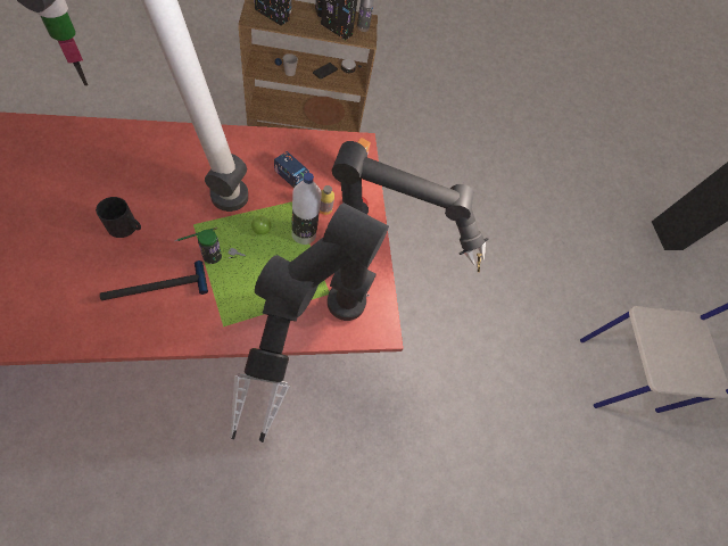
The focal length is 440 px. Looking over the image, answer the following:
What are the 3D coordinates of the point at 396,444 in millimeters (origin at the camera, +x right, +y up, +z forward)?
(161, -849, 2201)

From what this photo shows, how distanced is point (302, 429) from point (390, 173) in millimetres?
1437

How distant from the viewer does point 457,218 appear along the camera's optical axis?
139.5cm

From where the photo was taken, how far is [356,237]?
2.893 ft

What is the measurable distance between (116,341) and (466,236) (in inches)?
43.46

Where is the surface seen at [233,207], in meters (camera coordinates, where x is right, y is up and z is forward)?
(-0.455, 0.228, 1.550)

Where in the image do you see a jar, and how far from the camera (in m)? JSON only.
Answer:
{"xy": [209, 246], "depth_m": 1.370}

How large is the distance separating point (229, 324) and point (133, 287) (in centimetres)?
31.0

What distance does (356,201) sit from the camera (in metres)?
1.324

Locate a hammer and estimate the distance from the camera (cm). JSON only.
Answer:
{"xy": [162, 284], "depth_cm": 137.7}

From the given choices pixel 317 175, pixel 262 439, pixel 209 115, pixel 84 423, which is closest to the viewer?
pixel 262 439

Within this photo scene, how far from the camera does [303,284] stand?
3.019ft

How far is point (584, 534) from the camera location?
2.147 meters

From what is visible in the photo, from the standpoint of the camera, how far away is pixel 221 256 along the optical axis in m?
1.467

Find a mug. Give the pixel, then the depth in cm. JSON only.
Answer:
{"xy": [113, 212], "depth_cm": 146.1}

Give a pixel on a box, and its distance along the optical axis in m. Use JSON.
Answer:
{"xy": [289, 168], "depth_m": 1.617}

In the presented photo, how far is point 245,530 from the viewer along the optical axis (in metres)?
1.931

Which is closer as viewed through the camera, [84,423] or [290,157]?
[290,157]

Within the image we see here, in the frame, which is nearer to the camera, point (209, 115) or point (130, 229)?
point (209, 115)

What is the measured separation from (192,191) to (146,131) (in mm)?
335

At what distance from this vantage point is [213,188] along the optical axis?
4.868 ft
